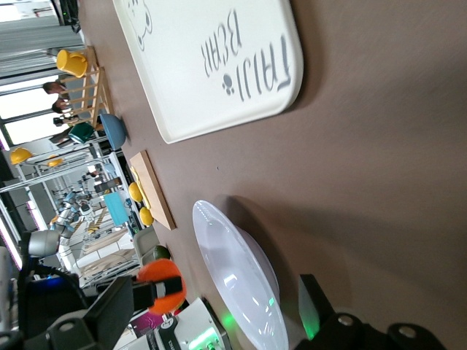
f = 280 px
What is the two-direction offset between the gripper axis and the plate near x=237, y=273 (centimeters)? 1.6 centimeters right, 11.5 centimeters down
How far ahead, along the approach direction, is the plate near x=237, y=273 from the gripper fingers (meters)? 0.247 meters
